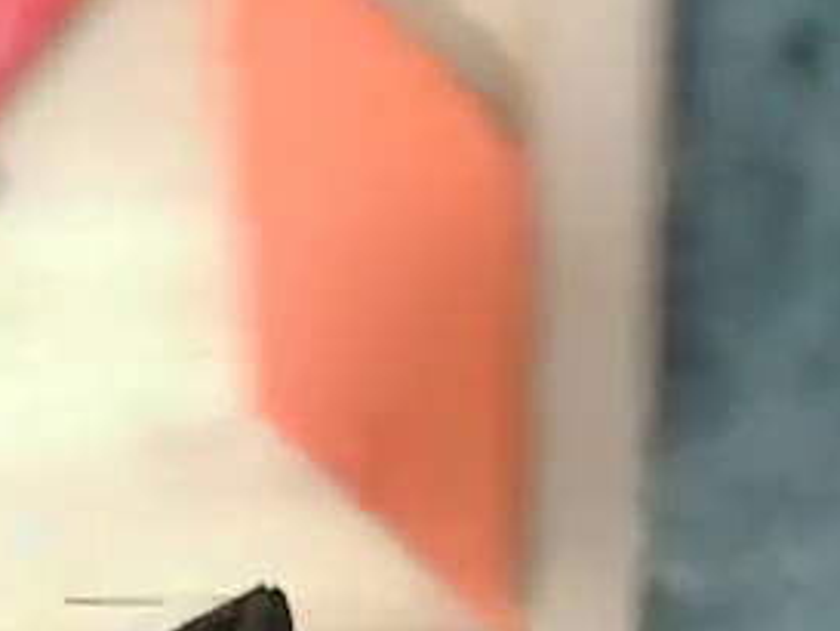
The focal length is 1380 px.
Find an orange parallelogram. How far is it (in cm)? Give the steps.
Position in the image: (380, 260)
Endpoints: (243, 254), (532, 243)
Span in pixels = √((532 − 243)² + (254 − 243)²) = 289 px
Real span ≈ 2.7 cm
Distance from the camera = focal length × real span ÷ span in pixels = 1380 × 2.7 ÷ 289 = 12.9 cm
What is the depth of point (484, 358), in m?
0.134
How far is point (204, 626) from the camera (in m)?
0.114
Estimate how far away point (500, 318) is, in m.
0.133
